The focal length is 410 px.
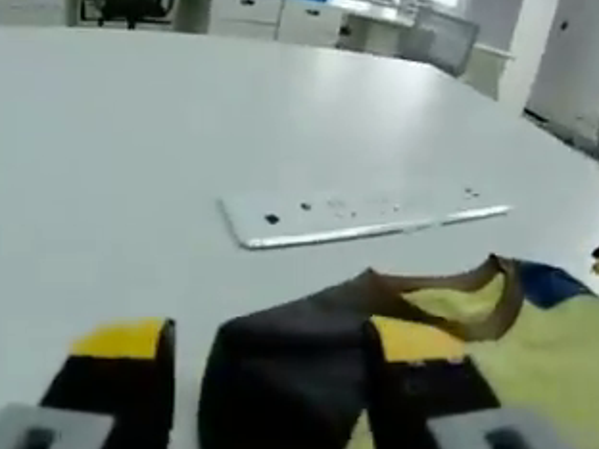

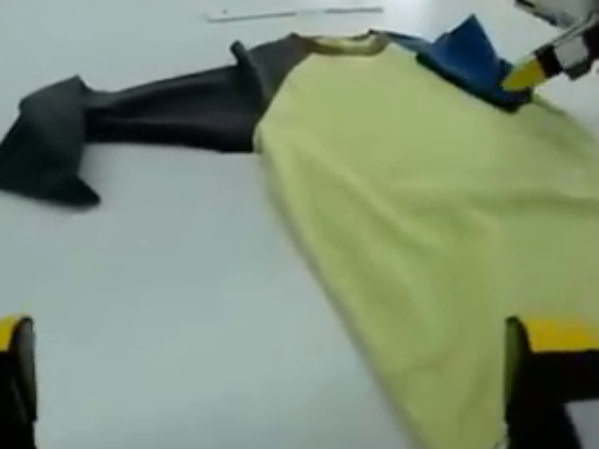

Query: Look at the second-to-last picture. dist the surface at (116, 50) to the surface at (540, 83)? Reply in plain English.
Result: The straight-line distance between the surface at (116, 50) and the surface at (540, 83) is 533.4 centimetres.
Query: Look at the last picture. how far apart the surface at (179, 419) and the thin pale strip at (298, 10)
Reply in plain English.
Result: The direct distance between the surface at (179, 419) and the thin pale strip at (298, 10) works out to 56.3 centimetres.
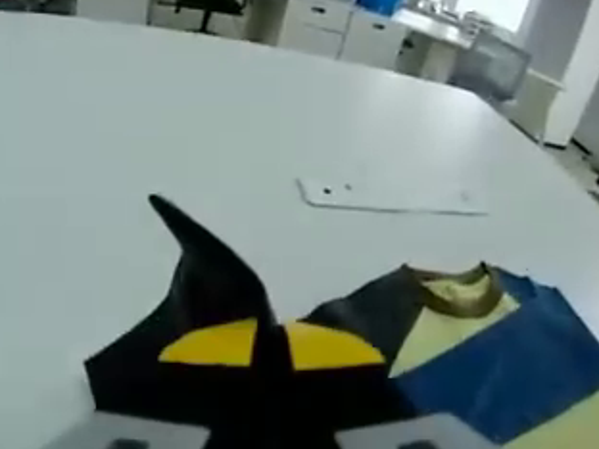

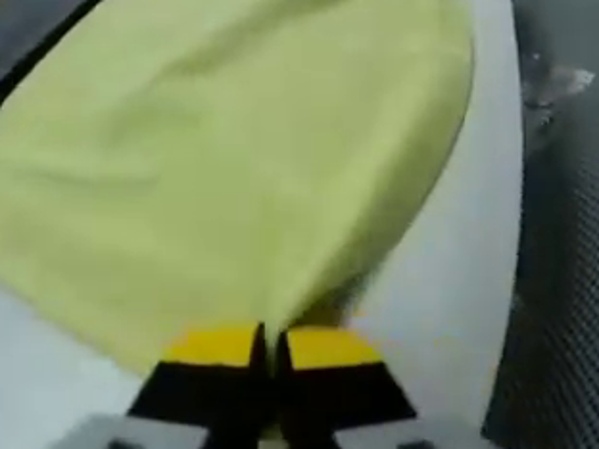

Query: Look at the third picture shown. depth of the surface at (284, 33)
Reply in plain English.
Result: Seen from the camera, the surface at (284, 33) lies at a depth of 217.6 centimetres.
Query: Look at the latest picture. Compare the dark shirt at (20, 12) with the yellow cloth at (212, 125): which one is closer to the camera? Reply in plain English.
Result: Of the dark shirt at (20, 12) and the yellow cloth at (212, 125), the lower depth value goes to the yellow cloth.
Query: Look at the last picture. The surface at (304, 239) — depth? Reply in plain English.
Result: The surface at (304, 239) is at a depth of 14.5 centimetres.
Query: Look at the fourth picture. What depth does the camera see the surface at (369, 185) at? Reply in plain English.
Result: Measured from the camera, the surface at (369, 185) is 15.1 centimetres away.
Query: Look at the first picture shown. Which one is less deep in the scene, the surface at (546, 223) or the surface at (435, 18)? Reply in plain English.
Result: Of the surface at (435, 18) and the surface at (546, 223), the one nearer the lens is the surface at (546, 223).
